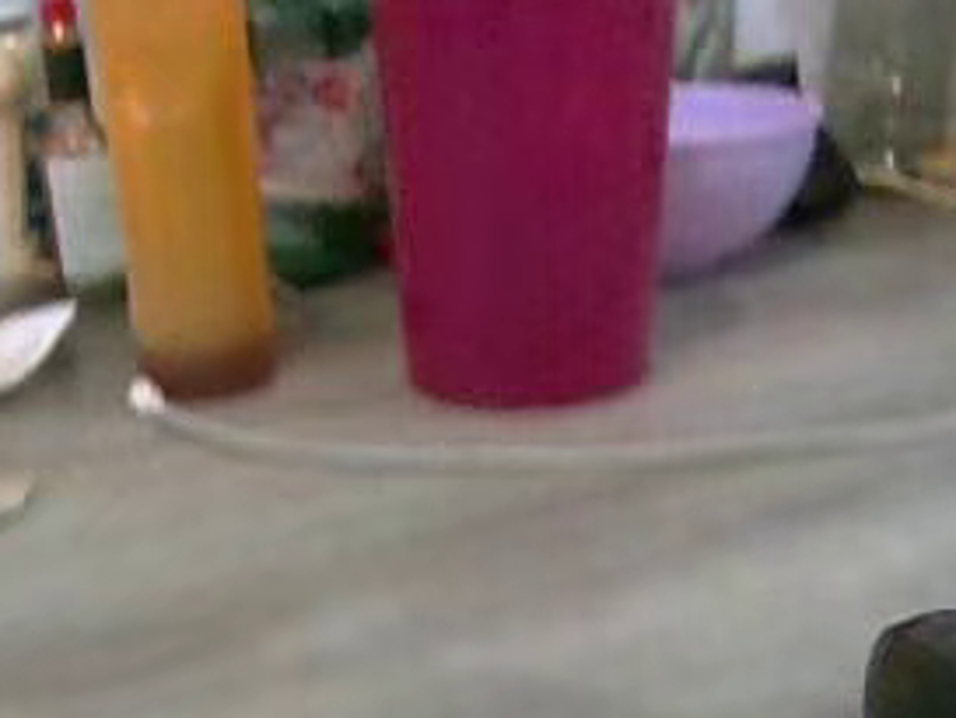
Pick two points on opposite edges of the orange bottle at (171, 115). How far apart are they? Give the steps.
Physical size ~ 4.8 cm
Edge pixels: (103, 121), (253, 108)
Size in the image = sqrt((253 - 103)**2 + (121 - 108)**2) = 151 px
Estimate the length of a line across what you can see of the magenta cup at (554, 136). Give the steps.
Physical size ~ 8.4 cm
Edge pixels: (389, 143), (665, 132)
Size in the image = sqrt((665 - 389)**2 + (143 - 132)**2) = 276 px
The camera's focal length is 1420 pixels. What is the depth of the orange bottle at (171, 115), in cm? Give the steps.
Depth = focal length * physical size / size in the image = 1420 * 4.8 / 151 = 45.1 cm
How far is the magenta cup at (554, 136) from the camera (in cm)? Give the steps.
Depth = focal length * physical size / size in the image = 1420 * 8.4 / 276 = 43.2 cm
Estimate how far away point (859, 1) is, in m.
0.688
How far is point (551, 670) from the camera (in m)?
0.310
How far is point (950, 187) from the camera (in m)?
0.652
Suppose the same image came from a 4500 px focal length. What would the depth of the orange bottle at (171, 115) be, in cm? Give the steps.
Depth = focal length * physical size / size in the image = 4500 * 4.8 / 151 = 143.0 cm
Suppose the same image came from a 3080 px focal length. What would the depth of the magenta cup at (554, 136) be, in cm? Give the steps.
Depth = focal length * physical size / size in the image = 3080 * 8.4 / 276 = 93.7 cm
